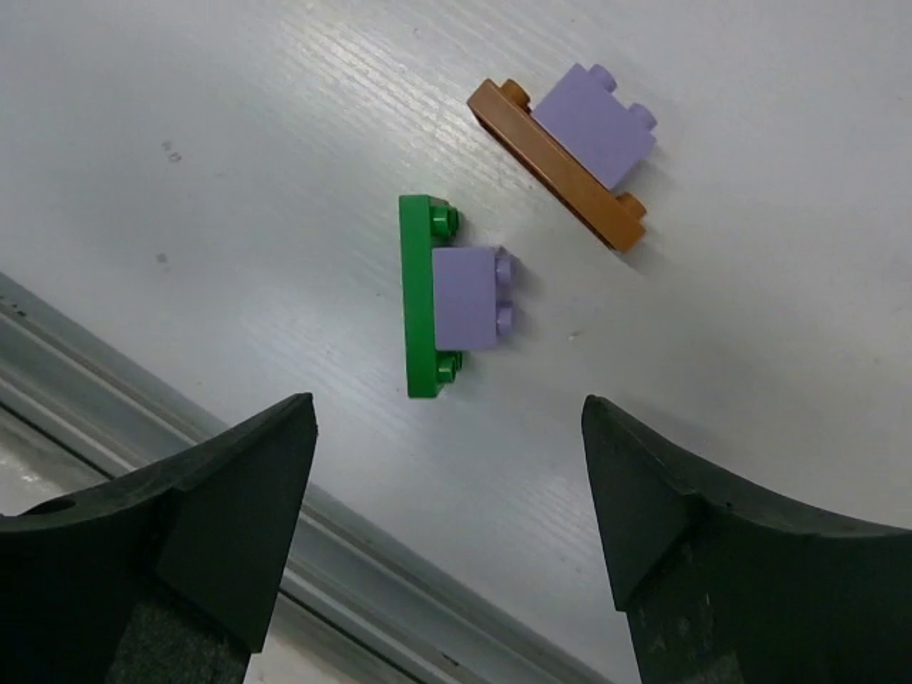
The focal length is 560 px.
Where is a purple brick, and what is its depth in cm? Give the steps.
Position in the image: (594, 126)
Endpoints: (558, 83), (639, 161)
Span in pixels = √((639 - 558)² + (161 - 83)²) = 112 px
Actual span ≈ 3.2 cm
Depth = focal length × actual span / span in pixels = 560 × 3.2 / 112 = 16.0 cm
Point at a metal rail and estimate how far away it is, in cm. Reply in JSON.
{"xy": [173, 413], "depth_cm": 23.3}
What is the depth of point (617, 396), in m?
0.201
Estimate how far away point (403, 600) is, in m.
0.236
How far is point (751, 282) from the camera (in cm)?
18.7
